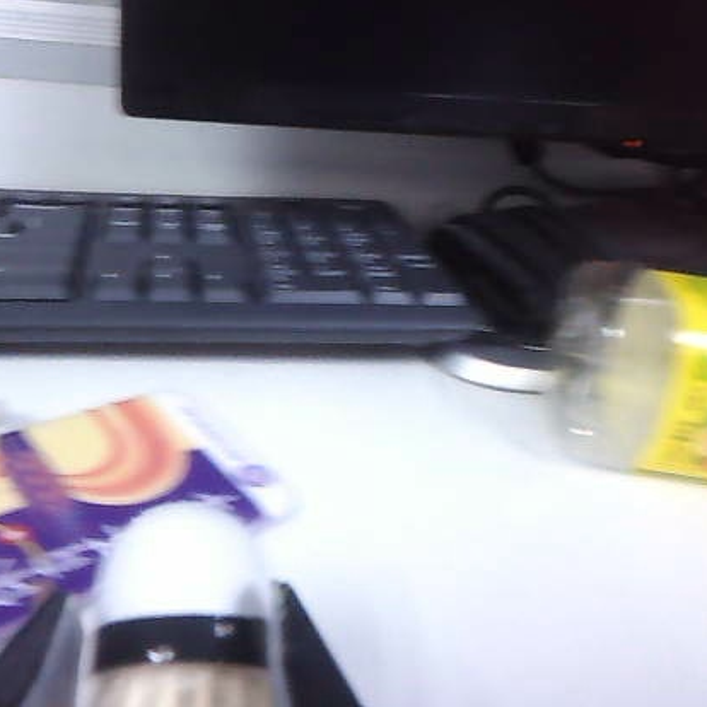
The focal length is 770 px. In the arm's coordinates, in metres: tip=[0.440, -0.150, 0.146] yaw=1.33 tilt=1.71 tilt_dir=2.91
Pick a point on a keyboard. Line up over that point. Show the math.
Keyboard: pixel (35, 246)
Where the gripper would land: (175, 609)
Error right in the image: about -0.074 m
Error up in the image: about 0.218 m
Image right, in the arm's axes = (cos(yaw), sin(yaw)) = (cos(1.33), sin(1.33)) = (0.238, 0.971)
Image up, in the arm's axes = (-sin(yaw), cos(yaw)) = (-0.971, 0.238)
Move = error right * image right + error up * image up = -0.074 * (0.238, 0.971) + 0.218 * (-0.971, 0.238) = (-0.229, -0.020) m
New position = tip + move = (0.440, -0.150) + (-0.229, -0.020) = (0.211, -0.170) m
Distance to move = sqrt((-0.229)^2 + (-0.020)^2) = 0.230 m
Lined up before moving (within 0.02 m)? 0.230 >= 0.02, so no
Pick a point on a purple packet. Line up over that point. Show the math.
Purple packet: pixel (35, 528)
Where the gripper would land: (175, 609)
Error right in the image: about -0.038 m
Error up in the image: about 0.085 m
Image right, in the arm's axes = (cos(yaw), sin(yaw)) = (cos(1.33), sin(1.33)) = (0.238, 0.971)
Image up, in the arm's axes = (-sin(yaw), cos(yaw)) = (-0.971, 0.238)
Move = error right * image right + error up * image up = -0.038 * (0.238, 0.971) + 0.085 * (-0.971, 0.238) = (-0.092, -0.017) m
New position = tip + move = (0.440, -0.150) + (-0.092, -0.017) = (0.348, -0.167) m
Distance to move = sqrt((-0.092)^2 + (-0.017)^2) = 0.094 m
Lined up before moving (within 0.02 m)? 0.094 >= 0.02, so no
